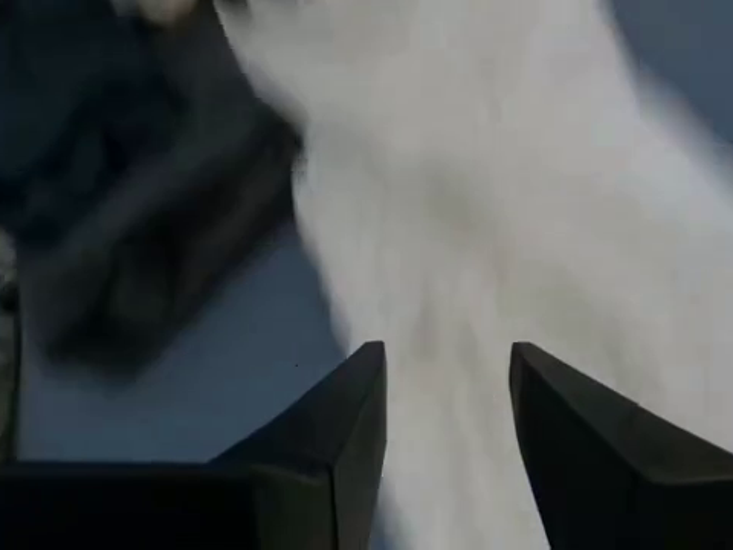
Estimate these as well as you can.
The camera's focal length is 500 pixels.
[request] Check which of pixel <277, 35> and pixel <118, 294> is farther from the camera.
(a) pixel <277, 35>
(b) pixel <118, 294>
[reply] a
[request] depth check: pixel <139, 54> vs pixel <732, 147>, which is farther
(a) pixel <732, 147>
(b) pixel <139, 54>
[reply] b
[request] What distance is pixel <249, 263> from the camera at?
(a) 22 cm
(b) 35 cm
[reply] b
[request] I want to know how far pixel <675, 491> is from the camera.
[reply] 5 cm
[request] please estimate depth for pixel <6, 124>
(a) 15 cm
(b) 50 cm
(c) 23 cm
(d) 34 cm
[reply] d
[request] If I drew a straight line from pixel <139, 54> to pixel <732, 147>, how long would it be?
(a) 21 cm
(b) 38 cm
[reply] b
